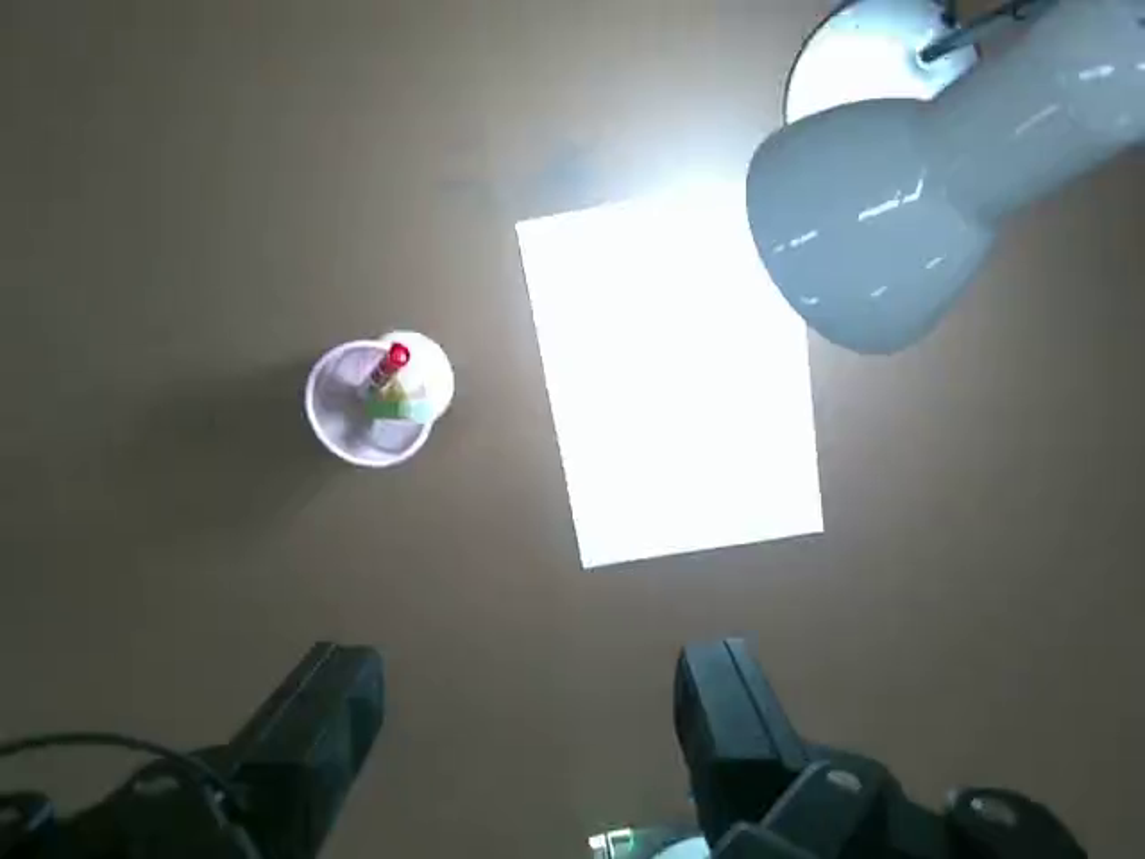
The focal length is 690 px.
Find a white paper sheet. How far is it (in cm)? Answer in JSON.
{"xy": [673, 349], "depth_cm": 55.9}
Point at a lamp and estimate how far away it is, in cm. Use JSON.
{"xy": [881, 197], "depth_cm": 25.1}
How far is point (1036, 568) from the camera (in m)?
0.60
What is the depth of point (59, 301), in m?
0.56
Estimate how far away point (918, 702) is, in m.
0.64
